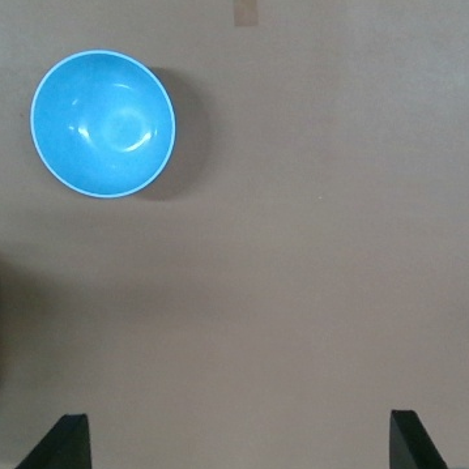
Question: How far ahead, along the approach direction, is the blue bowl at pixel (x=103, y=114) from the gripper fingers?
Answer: 354mm.

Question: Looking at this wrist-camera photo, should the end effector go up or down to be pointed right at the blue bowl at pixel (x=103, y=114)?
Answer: Up, in the camera frame.

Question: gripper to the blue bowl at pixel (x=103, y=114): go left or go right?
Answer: Left, no doubt.

